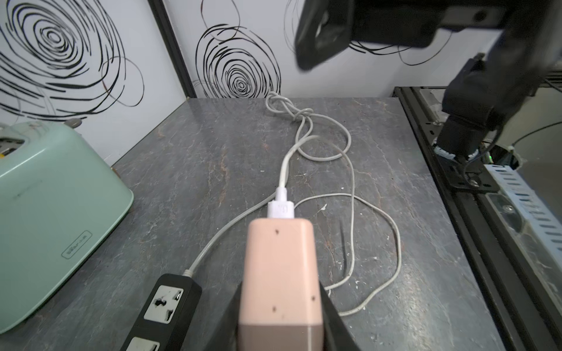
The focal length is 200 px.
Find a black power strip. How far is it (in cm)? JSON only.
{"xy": [161, 325], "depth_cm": 21.5}
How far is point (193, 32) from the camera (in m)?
0.649
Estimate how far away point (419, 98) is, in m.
0.536
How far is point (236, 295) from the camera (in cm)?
7.8
